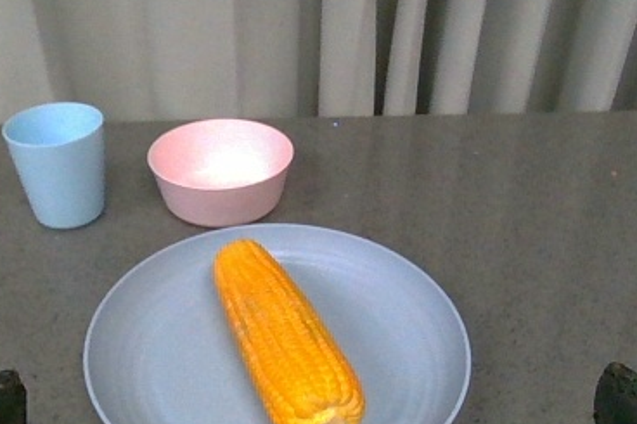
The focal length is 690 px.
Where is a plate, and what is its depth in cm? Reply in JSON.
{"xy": [168, 386], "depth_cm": 40.1}
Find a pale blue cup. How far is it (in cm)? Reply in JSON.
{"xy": [56, 127], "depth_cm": 56.0}
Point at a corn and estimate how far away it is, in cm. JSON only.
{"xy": [307, 383], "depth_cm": 34.9}
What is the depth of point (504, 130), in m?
0.69
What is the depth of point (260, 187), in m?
0.53
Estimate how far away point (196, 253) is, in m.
0.48
